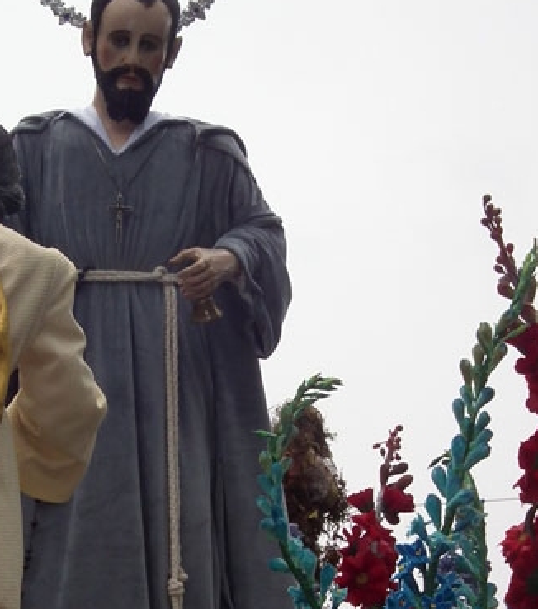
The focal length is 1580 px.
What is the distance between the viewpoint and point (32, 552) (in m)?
4.68

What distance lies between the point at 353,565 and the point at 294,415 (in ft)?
1.39

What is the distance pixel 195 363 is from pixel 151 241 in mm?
419

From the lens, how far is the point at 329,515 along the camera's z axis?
710 cm

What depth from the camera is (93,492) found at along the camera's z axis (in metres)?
4.67

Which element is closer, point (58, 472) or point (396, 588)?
point (396, 588)

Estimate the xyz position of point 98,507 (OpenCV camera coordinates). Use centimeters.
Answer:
(-51, 60, 465)

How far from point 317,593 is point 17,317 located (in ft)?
3.71

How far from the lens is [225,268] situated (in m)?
4.81

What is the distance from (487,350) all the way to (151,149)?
2395mm

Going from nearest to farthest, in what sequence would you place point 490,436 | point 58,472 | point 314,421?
point 490,436 → point 58,472 → point 314,421

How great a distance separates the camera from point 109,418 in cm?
477

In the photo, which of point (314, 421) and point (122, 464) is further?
point (314, 421)

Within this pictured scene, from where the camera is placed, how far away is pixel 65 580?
4.55m

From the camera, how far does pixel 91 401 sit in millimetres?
3915

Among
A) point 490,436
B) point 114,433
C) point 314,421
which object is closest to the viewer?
point 490,436

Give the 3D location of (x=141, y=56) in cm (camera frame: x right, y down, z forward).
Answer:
(-41, -80, 513)

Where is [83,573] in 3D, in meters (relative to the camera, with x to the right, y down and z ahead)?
(-0.54, 0.78, 4.55)

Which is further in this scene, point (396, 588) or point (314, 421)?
point (314, 421)

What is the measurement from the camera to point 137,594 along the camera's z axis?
4.54m

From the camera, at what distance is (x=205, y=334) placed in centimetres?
505

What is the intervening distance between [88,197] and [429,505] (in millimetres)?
2356

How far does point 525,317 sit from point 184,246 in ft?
6.53
